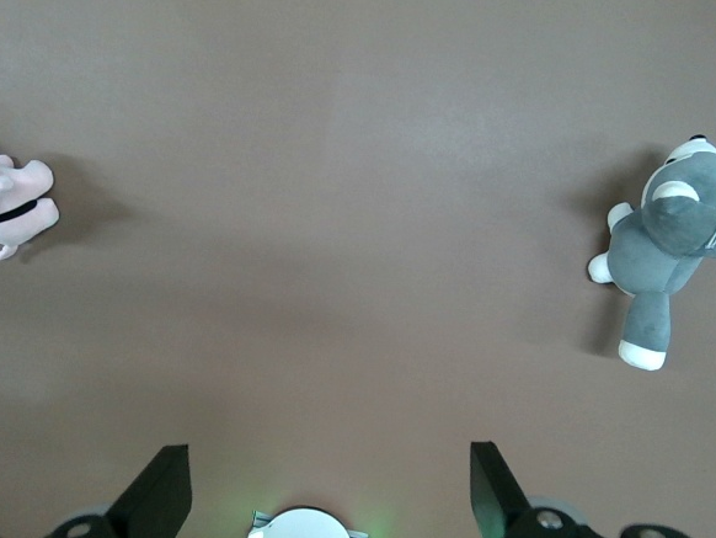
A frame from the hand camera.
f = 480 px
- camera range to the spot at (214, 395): 71.3cm
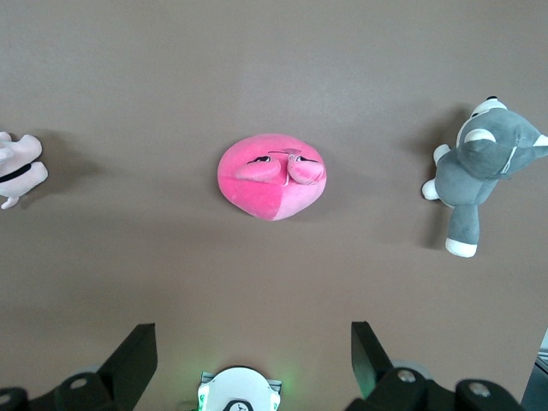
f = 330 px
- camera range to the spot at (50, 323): 71.4cm
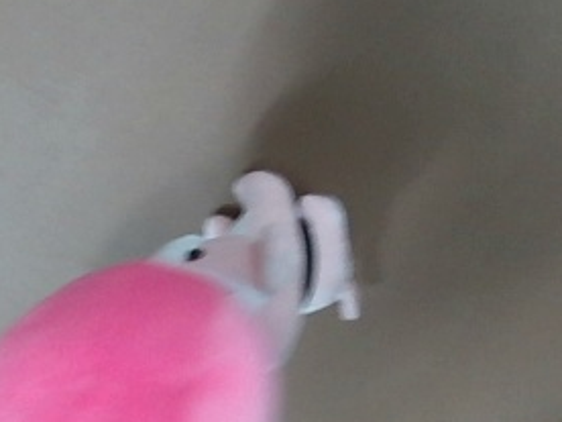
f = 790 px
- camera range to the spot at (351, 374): 72.1cm
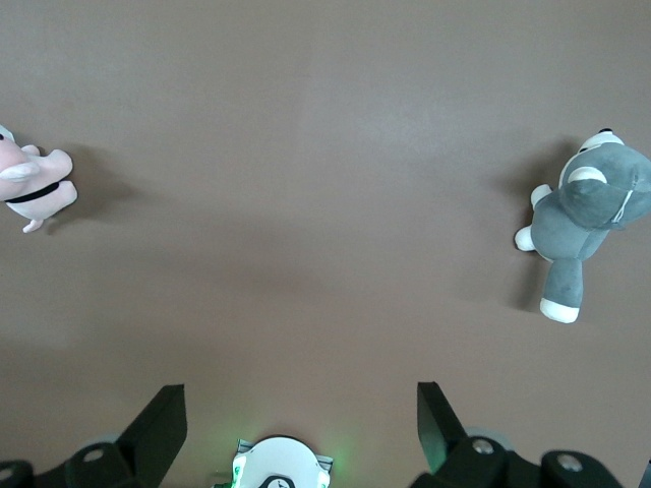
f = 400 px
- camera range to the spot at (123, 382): 73.4cm
